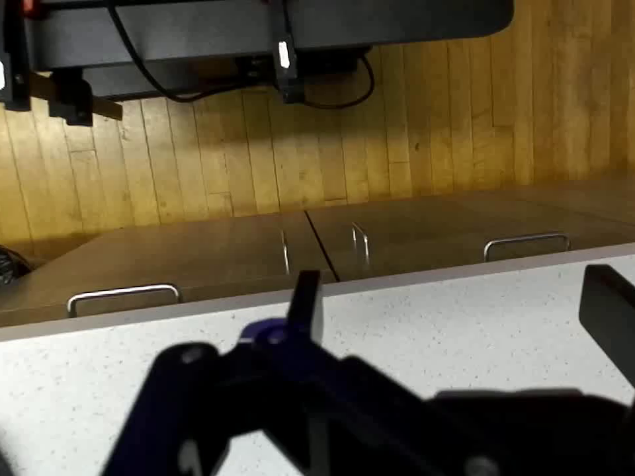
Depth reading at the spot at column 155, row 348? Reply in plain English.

The depth is 39.3 centimeters.

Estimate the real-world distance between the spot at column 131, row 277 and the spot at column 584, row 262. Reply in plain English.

The distance is about 50.8 centimeters.

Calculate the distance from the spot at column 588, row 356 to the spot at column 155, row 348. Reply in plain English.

Approximately 38.0 centimeters.

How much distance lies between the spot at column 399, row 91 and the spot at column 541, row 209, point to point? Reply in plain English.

The distance is about 56.9 centimeters.

